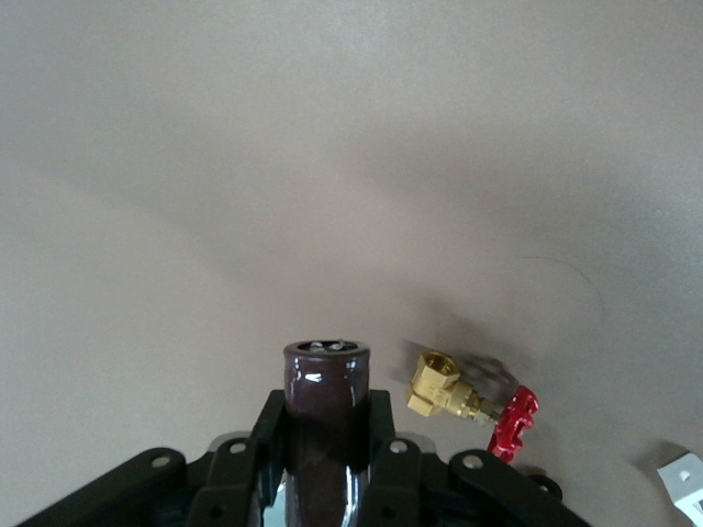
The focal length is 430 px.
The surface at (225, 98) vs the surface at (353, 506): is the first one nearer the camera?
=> no
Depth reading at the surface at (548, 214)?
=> 23.6 cm
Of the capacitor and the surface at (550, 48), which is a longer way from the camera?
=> the surface at (550, 48)
